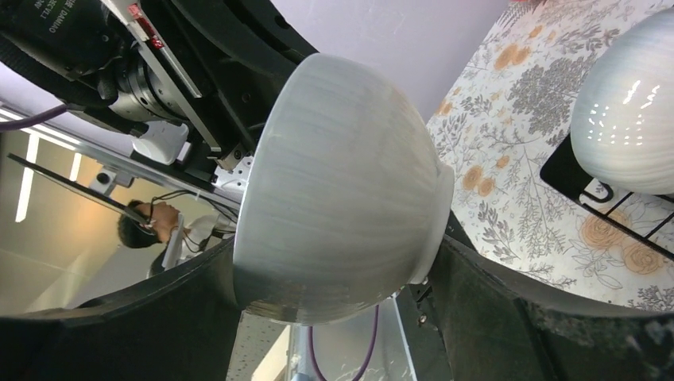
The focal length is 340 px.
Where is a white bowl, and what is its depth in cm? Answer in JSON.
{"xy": [345, 206], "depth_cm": 10.3}
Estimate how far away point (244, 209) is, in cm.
10.1
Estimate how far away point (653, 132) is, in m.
0.191
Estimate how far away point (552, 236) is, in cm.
33.9
